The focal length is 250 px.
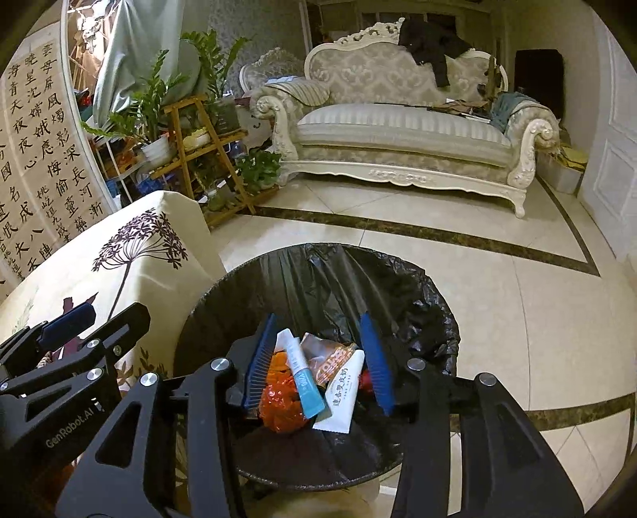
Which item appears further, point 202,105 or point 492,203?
point 492,203

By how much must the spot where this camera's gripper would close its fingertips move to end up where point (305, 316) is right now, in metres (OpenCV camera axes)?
(-0.019, 0.036, 0.167)

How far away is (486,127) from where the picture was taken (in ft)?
3.117

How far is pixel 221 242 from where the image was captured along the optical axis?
1263 millimetres

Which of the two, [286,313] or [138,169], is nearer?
[286,313]

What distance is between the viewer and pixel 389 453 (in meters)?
0.132

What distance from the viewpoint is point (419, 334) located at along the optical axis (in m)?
0.232

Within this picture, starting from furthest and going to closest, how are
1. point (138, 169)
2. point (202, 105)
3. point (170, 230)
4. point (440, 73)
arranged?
point (440, 73), point (138, 169), point (202, 105), point (170, 230)

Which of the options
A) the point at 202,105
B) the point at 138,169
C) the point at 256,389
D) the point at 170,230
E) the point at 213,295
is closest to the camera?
the point at 256,389

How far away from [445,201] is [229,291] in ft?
4.497

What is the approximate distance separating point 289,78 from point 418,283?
8.792ft

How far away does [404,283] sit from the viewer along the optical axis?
258mm

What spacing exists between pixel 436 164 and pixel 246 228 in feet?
3.681

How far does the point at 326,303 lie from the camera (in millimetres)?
289

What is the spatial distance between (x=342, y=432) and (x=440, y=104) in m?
1.903

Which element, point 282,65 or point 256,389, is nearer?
point 256,389

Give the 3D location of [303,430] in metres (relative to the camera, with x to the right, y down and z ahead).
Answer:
(-0.014, 0.162, 0.189)

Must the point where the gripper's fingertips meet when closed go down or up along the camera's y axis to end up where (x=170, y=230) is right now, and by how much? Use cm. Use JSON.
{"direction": "up", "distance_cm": 7.4}

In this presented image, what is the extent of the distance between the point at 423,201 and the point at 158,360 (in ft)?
4.707

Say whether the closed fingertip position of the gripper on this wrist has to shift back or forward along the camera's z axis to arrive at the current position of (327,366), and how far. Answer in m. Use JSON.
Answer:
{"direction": "forward", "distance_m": 0.100}

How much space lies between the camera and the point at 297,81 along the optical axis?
4.677 feet

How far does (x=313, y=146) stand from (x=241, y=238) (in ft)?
2.292

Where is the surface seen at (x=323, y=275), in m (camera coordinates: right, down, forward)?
(0.004, 0.022, 0.299)

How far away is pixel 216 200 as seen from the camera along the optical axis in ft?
4.385

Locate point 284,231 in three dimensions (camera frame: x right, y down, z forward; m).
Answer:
(-0.182, -0.136, 1.266)

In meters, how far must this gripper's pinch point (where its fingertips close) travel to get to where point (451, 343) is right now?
0.131

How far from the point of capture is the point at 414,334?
0.237 m
